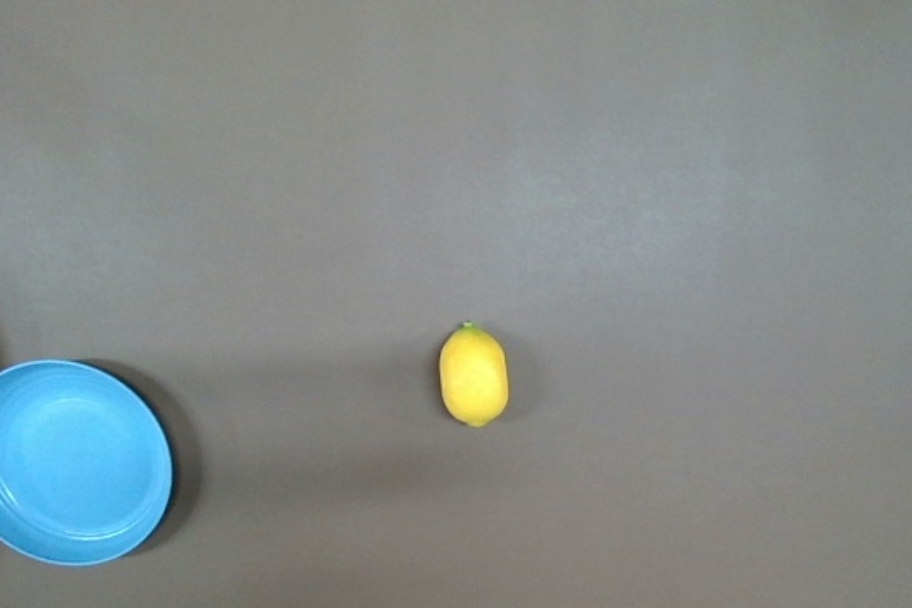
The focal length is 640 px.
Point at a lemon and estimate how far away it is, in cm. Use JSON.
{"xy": [474, 379], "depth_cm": 54.0}
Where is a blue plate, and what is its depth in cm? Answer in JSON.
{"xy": [68, 448], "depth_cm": 59.6}
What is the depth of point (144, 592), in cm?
63.5
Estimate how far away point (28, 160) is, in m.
0.560
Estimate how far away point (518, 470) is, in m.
0.616
